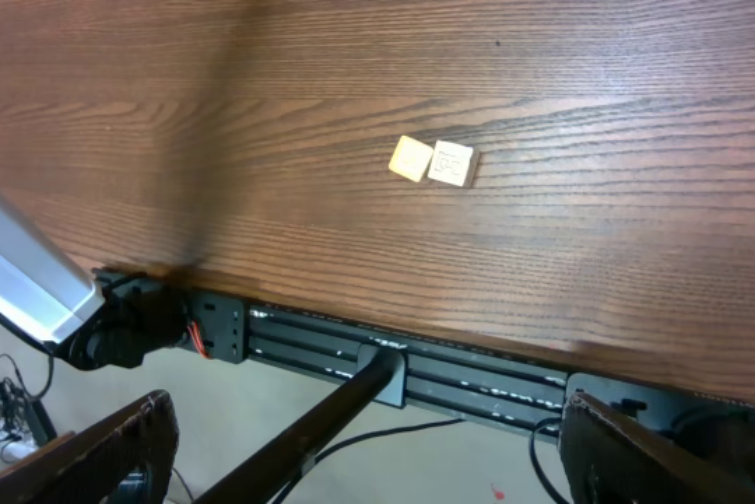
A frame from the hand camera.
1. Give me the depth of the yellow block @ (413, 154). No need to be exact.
367 mm.
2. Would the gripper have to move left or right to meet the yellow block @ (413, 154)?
Right.
